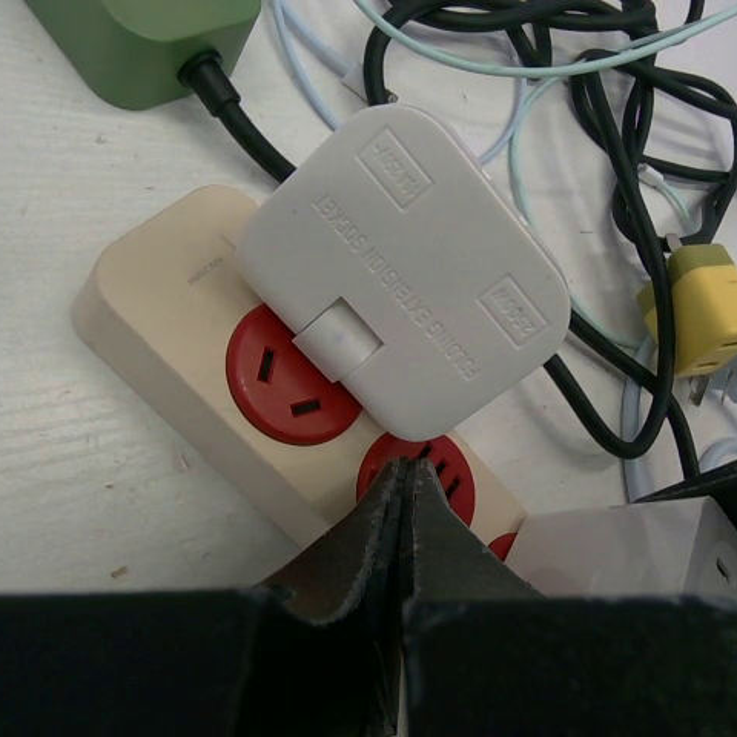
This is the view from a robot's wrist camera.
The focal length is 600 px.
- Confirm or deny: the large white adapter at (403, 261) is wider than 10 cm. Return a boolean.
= false
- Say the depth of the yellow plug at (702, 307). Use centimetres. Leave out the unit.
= 24.3
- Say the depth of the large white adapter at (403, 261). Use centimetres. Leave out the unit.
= 12.3
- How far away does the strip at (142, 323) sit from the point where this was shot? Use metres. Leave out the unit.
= 0.126
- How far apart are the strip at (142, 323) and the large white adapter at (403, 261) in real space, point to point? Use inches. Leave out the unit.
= 2.2
